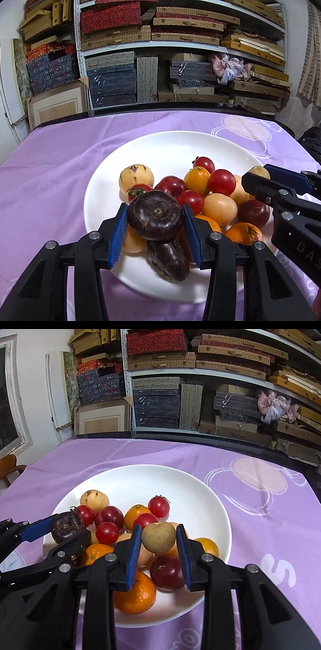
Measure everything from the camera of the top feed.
Q1. Report the depth value at the dark purple round fruit at pixel (155, 214). In millimetres, please. No need to be exact. Digits only.
A1. 104

Q2. Which one is less deep in the scene, the point at (90, 102) or the purple tablecloth at pixel (51, 178)?
A2. purple tablecloth at pixel (51, 178)

Q3. What is the distance between the purple tablecloth at pixel (51, 178) and the point at (270, 101), measured point to point, in millimetres? No need to be exact. Digits only.
A3. 1612

Q4. What's the spatial distance between the white plate at pixel (167, 146) and the dark purple round fruit at pixel (155, 214), in millimetres? No need to be exact. Digits only.
A4. 170

Q5. Can you estimate how far the point at (90, 102) is from the point at (59, 174), in millimetres? No need to be exact. Digits only.
A5. 1067

